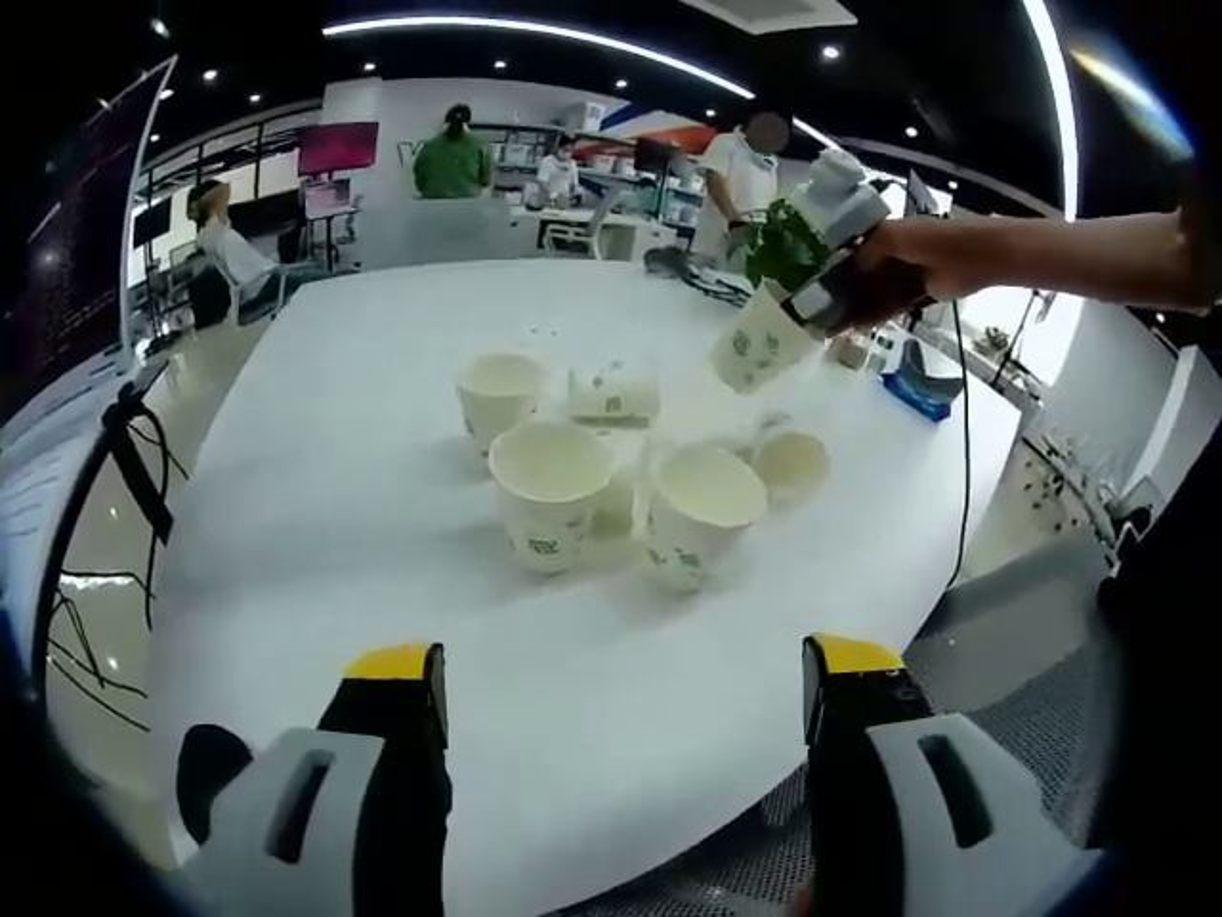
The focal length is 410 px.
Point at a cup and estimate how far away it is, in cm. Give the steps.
Position in the image: (554, 469)
Endpoints: (515, 555), (566, 423)
Apparent span = √((566 - 515)² + (555 - 423)²) = 142 px
Real span ≈ 9.1 cm
Depth = focal length × real span / apparent span = 410 × 9.1 / 142 = 26.3 cm
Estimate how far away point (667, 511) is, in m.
0.237
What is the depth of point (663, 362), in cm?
58.0
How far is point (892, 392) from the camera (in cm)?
71.7
